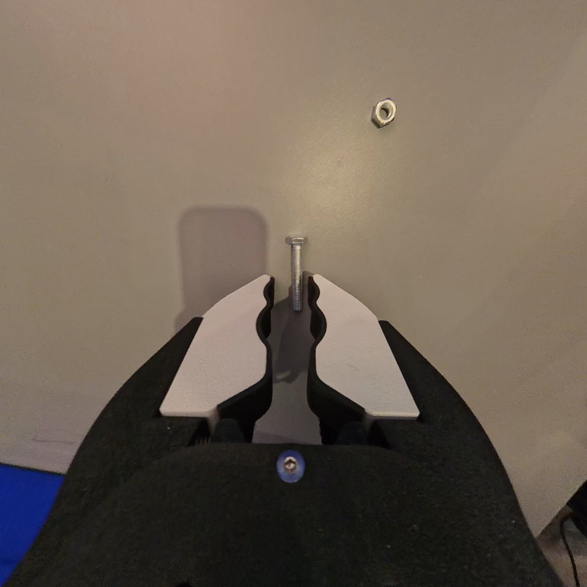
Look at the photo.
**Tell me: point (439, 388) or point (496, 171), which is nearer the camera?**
Point (439, 388)

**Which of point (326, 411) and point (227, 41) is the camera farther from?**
Point (227, 41)

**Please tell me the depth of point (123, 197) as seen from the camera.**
12.9 cm

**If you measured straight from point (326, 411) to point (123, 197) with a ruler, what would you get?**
14.2 cm

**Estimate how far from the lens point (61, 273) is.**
14.0 cm

